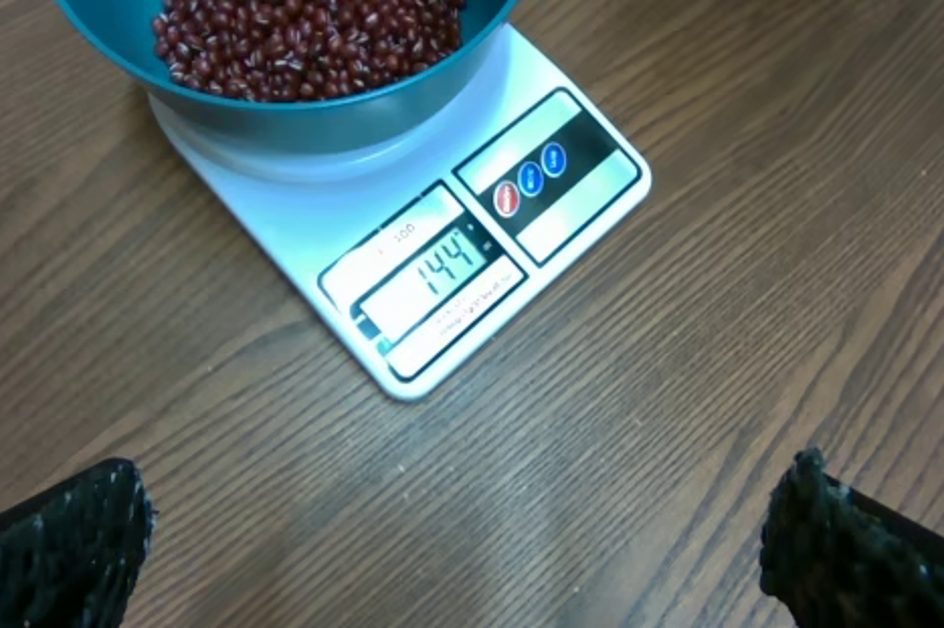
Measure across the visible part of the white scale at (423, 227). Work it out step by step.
Actual size ≈ 14.9 cm
Edge pixels: (276, 259), (526, 42)
Size in pixels = sqrt((526 - 276)^2 + (259 - 42)^2) = 331 px
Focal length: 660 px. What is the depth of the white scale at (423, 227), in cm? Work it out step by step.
Depth = focal length * actual size / size in pixels = 660 * 14.9 / 331 = 29.7 cm
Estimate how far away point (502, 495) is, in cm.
25.7
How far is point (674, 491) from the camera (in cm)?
26.1
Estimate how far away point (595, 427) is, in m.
0.27
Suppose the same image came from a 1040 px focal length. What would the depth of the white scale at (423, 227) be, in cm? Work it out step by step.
Depth = focal length * actual size / size in pixels = 1040 * 14.9 / 331 = 46.8 cm
